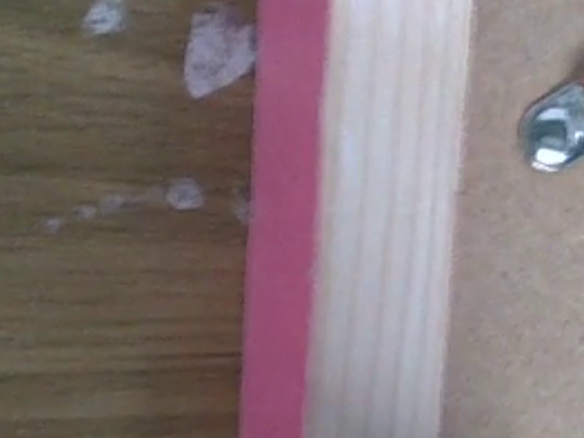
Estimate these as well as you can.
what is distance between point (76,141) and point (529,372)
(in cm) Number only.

5.9

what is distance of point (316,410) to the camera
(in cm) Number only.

7.9

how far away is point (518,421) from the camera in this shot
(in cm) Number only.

10.4

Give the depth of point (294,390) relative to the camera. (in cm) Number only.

8.1

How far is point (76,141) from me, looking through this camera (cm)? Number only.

8.9

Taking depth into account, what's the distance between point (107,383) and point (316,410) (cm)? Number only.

2.4

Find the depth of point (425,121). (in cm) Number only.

8.2

